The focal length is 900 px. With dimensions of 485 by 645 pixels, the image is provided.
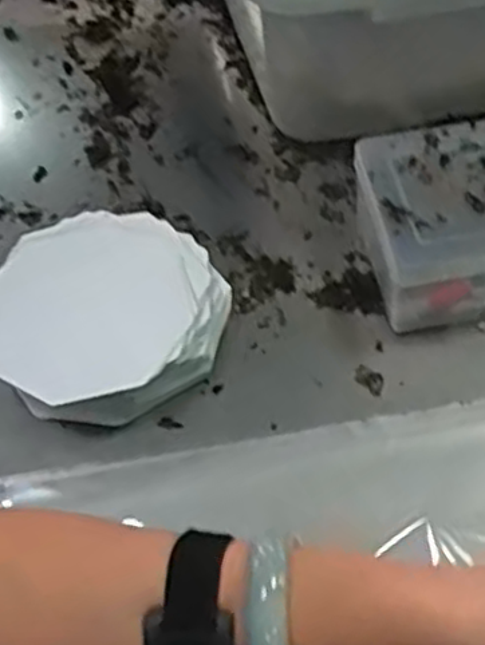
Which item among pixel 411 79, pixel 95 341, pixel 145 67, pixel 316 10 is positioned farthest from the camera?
pixel 145 67

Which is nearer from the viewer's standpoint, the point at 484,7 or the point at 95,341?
the point at 95,341

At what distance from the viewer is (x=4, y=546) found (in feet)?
1.20

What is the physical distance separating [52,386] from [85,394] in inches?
0.80

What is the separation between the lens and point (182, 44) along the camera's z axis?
2.852 feet

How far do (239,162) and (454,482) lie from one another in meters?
0.34

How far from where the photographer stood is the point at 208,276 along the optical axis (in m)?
0.63

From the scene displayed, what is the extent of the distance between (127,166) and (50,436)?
258mm

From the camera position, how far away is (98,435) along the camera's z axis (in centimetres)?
61.2

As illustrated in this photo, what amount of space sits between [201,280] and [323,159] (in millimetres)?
199

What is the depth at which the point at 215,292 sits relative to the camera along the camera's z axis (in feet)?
2.07

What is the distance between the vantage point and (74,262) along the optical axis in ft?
2.06

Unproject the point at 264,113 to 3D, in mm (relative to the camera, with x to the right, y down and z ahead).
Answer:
(20, -174, 787)

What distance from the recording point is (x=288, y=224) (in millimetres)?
720

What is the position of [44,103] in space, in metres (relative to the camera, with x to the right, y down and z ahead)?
(-0.169, -0.185, 0.818)

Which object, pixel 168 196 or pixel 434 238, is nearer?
pixel 434 238

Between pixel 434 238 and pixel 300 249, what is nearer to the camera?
pixel 434 238

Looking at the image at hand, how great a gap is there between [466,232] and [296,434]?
0.18m

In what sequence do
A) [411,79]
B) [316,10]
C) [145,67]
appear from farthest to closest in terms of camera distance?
[145,67]
[411,79]
[316,10]

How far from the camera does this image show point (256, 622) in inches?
13.03

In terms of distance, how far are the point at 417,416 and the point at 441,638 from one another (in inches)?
11.59

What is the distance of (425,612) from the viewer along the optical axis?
1.021 ft

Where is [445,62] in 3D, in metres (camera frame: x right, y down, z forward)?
(0.158, -0.199, 0.718)
